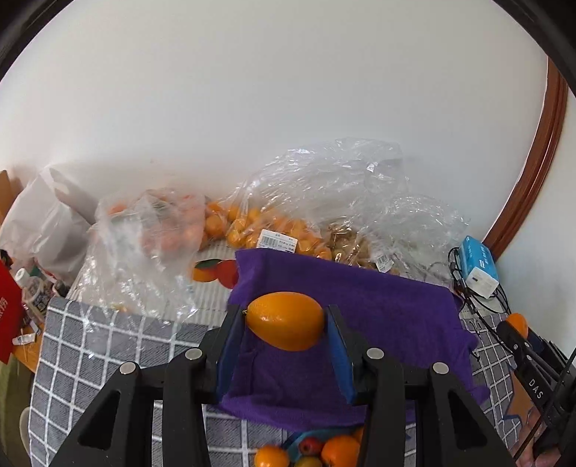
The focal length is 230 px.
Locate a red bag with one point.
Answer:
[2, 310]

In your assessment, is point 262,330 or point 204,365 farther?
point 262,330

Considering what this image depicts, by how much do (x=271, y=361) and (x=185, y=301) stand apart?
11.6 cm

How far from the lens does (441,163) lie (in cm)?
36.8

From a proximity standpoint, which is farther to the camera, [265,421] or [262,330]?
[265,421]

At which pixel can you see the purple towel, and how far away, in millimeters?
[380, 321], 287 millimeters

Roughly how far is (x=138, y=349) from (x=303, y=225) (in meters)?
0.29

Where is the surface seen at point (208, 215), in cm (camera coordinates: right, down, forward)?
(-12.9, -3.0, 35.5)

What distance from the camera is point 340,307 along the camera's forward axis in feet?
0.97

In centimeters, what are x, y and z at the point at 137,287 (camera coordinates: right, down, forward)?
(-18.7, 6.3, 23.3)

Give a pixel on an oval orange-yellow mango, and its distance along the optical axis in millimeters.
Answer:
[285,320], 104 millimeters

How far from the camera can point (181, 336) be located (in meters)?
0.22

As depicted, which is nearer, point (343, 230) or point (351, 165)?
point (351, 165)

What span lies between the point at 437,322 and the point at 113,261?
1.609 ft

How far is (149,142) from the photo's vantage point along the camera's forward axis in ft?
1.07

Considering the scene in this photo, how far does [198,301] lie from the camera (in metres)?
0.27

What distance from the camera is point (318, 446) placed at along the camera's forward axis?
0.14m

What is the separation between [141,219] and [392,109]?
1.374 ft

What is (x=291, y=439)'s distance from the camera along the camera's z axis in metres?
0.16

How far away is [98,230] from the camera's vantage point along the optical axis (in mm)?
232
